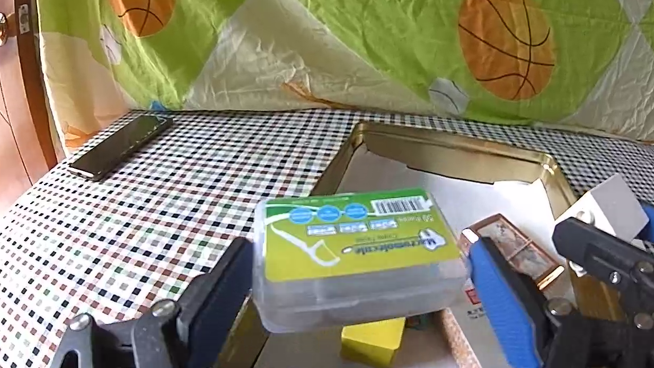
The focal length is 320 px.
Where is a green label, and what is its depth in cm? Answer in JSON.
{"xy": [355, 260], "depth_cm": 10.5}
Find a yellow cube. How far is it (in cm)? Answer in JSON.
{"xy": [371, 342], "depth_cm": 13.5}
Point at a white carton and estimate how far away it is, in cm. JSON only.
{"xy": [493, 356], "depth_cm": 12.6}
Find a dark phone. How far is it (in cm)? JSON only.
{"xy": [122, 146], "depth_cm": 32.7}
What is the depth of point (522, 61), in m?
0.388
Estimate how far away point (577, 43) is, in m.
0.371
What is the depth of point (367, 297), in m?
0.098
